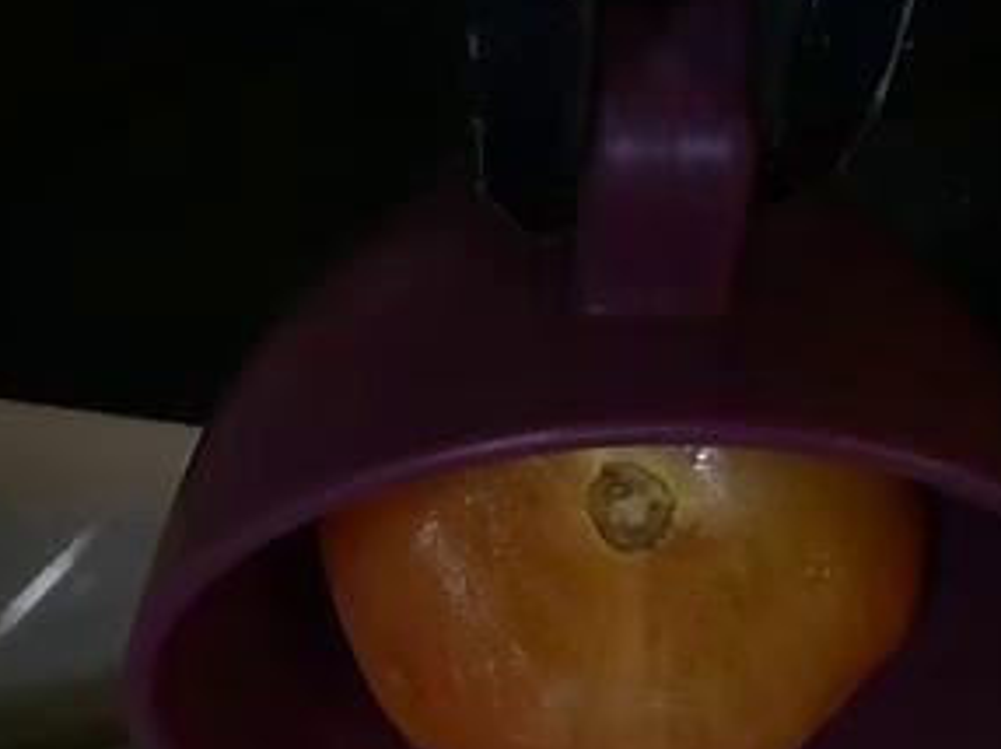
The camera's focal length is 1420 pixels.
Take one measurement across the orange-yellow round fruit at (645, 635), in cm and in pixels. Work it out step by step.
Physical span ≈ 5.5 cm
Opposite edges: (348, 635), (904, 635)
Span in the image = 904 − 348 = 556 px
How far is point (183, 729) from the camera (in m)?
0.140
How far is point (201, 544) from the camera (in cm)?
11.1
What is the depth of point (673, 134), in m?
0.081
